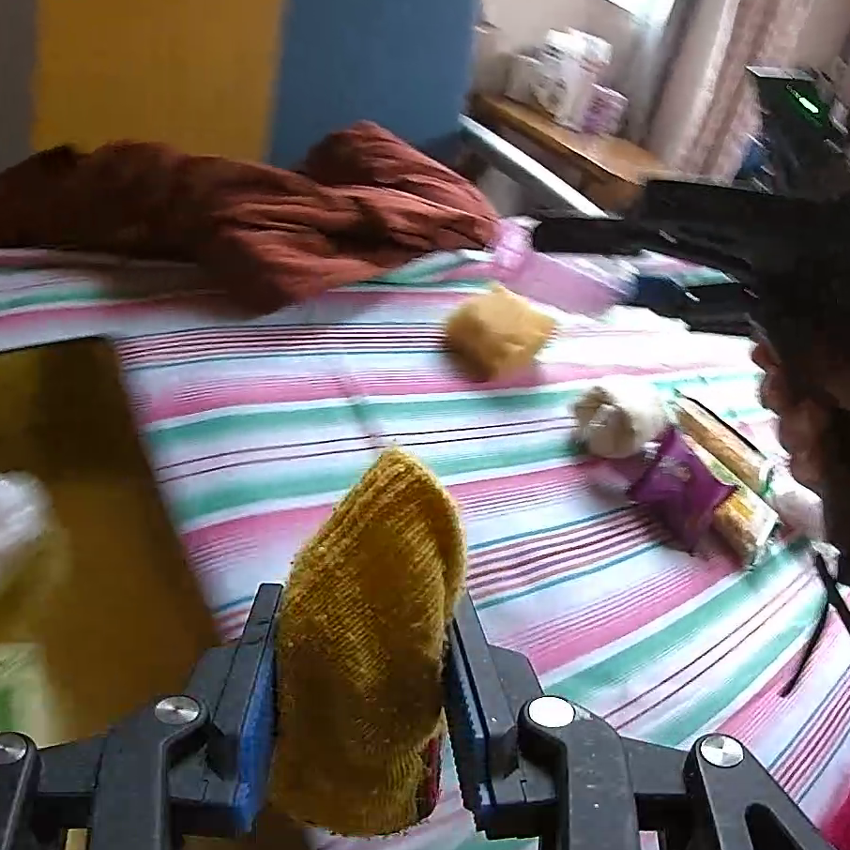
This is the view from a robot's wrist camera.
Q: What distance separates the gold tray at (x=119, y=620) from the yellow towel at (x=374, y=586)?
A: 6.2 inches
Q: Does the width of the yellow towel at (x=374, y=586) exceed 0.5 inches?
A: Yes
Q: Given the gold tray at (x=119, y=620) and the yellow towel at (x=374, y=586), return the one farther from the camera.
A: The gold tray
